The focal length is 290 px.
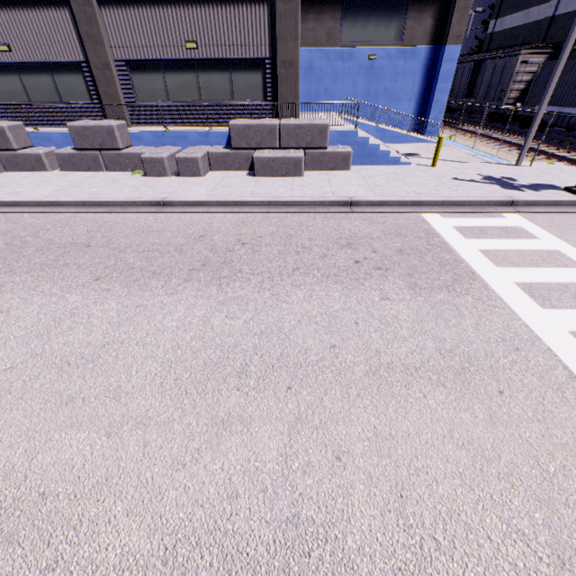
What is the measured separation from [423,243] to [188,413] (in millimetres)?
6415

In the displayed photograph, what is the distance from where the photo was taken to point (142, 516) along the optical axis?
265 cm

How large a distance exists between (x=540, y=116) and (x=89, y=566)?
17397 millimetres

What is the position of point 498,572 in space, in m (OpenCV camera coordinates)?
(1.70, 2.30, 2.32)

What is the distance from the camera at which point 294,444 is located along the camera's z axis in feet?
10.4

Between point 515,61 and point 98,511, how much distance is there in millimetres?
32011

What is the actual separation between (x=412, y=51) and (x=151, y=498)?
24.9m

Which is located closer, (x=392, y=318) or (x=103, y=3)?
(x=392, y=318)

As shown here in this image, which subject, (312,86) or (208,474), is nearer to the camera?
(208,474)

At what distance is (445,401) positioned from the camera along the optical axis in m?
3.58

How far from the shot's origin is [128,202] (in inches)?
365

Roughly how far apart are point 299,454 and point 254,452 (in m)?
0.49

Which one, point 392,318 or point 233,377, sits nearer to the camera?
point 233,377

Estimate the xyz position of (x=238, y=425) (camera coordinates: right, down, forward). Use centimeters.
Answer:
(-58, 160, 336)

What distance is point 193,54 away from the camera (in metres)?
12.2

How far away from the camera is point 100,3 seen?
11375 millimetres

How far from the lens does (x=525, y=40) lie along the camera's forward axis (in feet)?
87.6

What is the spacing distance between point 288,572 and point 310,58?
23781 millimetres

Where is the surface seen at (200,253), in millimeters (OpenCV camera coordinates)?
(-2082, -822, 6832)

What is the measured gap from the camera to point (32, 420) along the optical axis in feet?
11.2

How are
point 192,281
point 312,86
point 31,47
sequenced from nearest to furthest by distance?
point 192,281 < point 31,47 < point 312,86

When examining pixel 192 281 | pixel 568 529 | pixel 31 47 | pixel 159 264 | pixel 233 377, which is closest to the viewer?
pixel 568 529

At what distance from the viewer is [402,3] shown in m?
17.2
